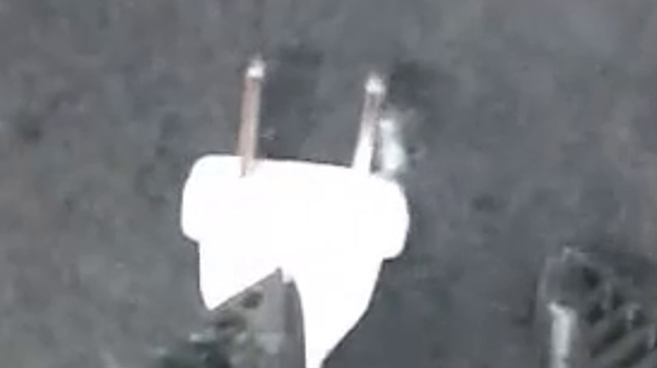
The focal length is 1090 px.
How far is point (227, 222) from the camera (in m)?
0.124
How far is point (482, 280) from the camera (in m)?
0.134
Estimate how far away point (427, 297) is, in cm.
13.4
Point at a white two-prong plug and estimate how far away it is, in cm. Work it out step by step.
Location: (321, 224)
Endpoints: (195, 164), (381, 265)
Size in pixels = sqrt((381 - 195)^2 + (265 - 164)^2) = 212 px
True size ≈ 2.4 cm
Distance from the camera = focal length * true size / size in pixels = 1090 * 2.4 / 212 = 12.3 cm
